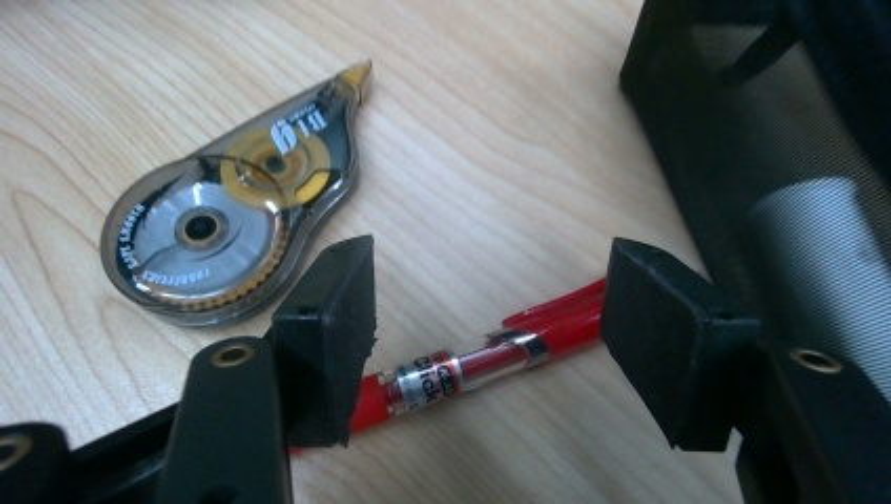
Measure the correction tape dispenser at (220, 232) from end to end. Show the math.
Actual span ≈ 6.9 cm
Edges: (118, 287), (354, 162)
Apparent span = √((354 - 118)² + (287 - 162)²) = 267 px
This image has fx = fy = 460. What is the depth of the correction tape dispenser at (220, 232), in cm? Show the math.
Distance = focal length × actual span / apparent span = 460 × 6.9 / 267 = 11.9 cm
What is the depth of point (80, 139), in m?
0.147
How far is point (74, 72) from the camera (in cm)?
16.0
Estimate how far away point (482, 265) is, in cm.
13.7
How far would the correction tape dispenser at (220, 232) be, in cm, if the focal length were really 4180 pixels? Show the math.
Distance = focal length × actual span / apparent span = 4180 × 6.9 / 267 = 108.0 cm
